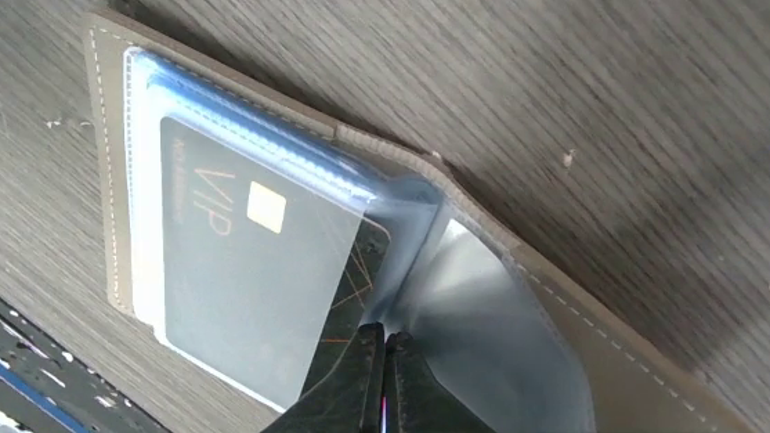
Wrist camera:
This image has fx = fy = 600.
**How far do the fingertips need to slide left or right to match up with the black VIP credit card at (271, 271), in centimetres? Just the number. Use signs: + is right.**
-2.6

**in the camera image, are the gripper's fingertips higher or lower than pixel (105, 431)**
higher

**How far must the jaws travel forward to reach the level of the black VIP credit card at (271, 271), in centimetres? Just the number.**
0.7

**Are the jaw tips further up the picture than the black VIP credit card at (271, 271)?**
no

